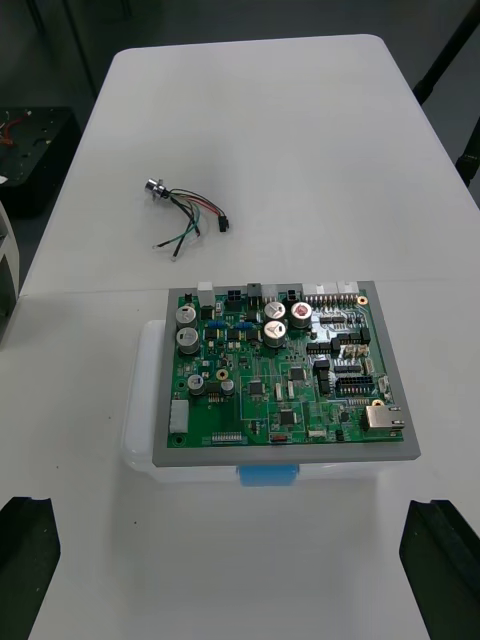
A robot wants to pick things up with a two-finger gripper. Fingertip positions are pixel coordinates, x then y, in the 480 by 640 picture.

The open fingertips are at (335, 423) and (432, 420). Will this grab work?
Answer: Yes

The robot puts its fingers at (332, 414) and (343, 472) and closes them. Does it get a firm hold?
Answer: No

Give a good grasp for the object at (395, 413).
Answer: [[374, 394], [393, 447]]

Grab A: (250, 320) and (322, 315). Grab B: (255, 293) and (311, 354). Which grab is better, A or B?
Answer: A

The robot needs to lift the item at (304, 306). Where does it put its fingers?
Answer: [[249, 335], [324, 320]]

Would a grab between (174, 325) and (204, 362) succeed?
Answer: No

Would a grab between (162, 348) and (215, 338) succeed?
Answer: Yes

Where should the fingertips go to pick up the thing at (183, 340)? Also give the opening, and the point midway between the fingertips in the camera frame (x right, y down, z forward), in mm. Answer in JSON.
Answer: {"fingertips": [[165, 352], [211, 338]], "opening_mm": 40, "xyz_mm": [-38, 20, 330]}

